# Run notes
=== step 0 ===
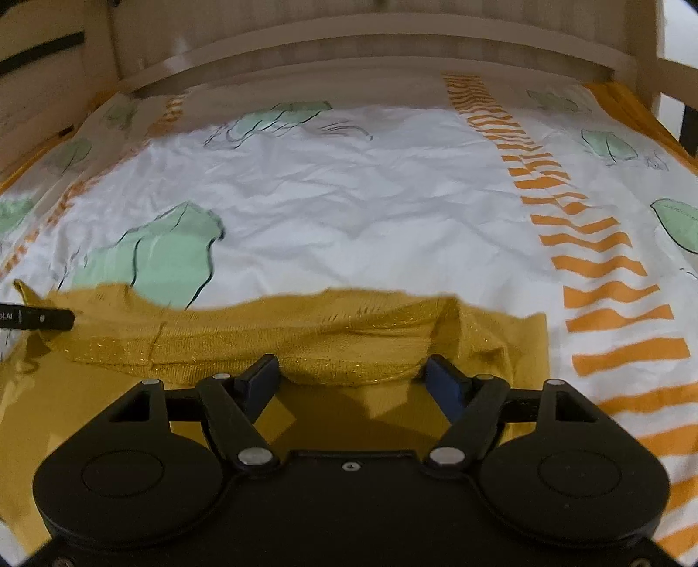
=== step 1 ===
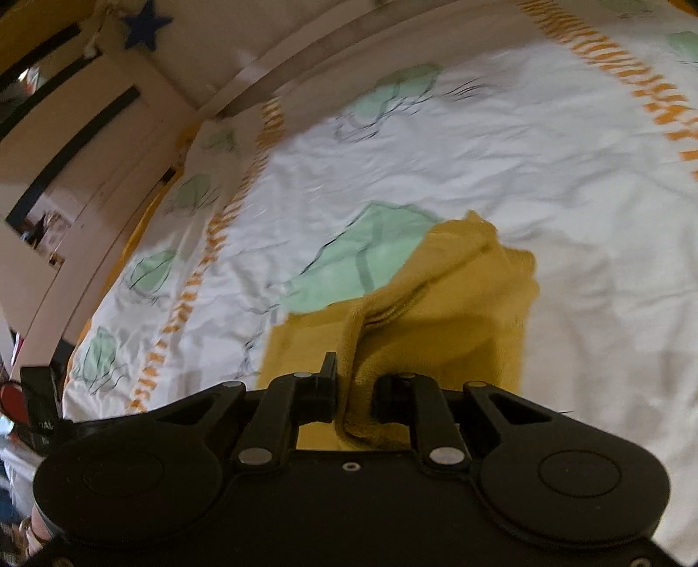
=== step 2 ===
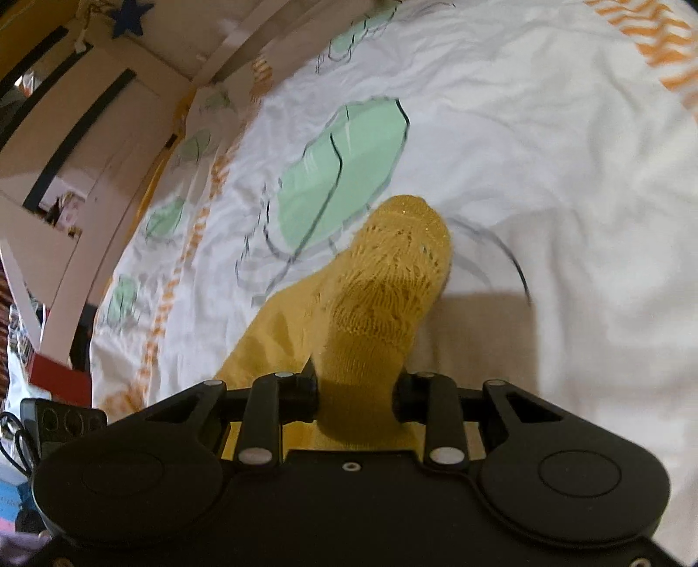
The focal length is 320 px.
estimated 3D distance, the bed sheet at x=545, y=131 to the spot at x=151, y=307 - 75.6 cm
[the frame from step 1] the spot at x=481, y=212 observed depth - 29.2 cm
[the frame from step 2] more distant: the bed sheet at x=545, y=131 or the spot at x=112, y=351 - The spot at x=112, y=351
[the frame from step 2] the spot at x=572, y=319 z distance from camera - 13.4 cm
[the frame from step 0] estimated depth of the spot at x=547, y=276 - 19.4 cm
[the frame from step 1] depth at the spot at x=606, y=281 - 18.6 cm
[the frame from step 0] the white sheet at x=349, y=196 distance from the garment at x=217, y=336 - 19.5 cm
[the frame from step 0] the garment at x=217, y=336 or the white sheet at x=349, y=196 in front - The garment
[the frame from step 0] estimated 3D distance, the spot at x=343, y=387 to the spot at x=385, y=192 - 21.3 cm
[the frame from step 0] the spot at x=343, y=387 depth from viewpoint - 14.0 cm
